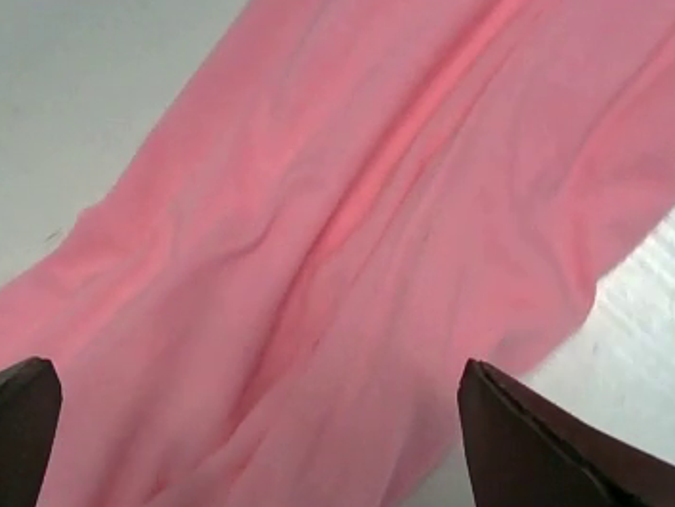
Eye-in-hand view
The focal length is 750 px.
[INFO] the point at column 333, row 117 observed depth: 23.7 cm
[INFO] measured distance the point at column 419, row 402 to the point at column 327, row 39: 11.7 cm
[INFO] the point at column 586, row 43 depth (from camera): 22.4 cm
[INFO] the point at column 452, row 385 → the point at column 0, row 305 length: 15.6 cm
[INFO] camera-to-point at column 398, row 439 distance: 22.5 cm
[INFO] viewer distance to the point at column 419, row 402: 22.3 cm
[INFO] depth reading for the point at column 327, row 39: 24.1 cm
